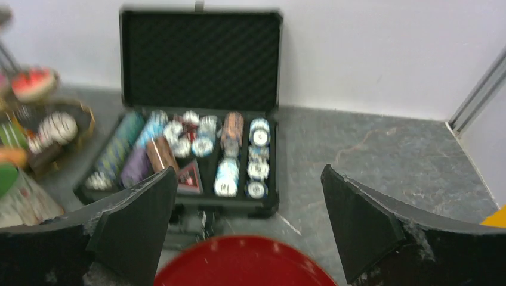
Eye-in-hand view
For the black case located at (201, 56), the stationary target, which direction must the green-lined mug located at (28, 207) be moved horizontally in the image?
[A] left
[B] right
B
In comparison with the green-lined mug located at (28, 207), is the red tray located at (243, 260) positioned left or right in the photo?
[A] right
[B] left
A
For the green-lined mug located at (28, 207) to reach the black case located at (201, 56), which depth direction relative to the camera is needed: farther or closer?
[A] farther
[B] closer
A
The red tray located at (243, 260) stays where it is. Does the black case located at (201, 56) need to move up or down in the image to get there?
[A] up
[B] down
B
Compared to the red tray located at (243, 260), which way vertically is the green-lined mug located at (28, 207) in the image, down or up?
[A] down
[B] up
B
